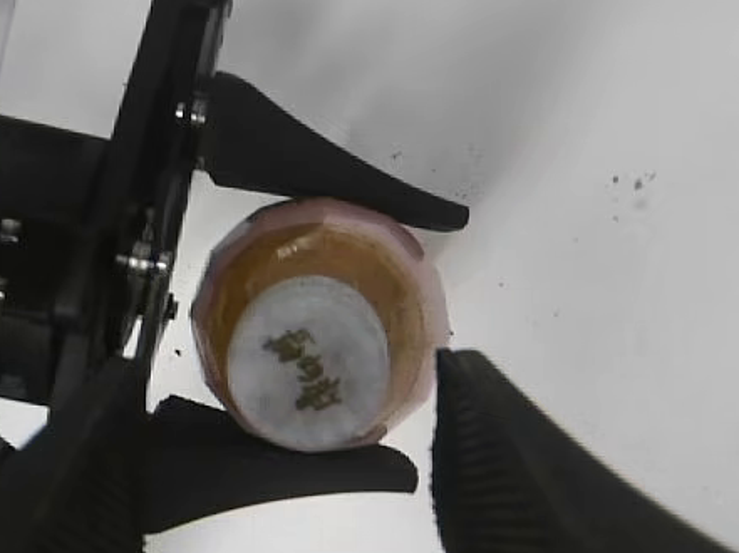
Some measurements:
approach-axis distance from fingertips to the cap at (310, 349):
2cm
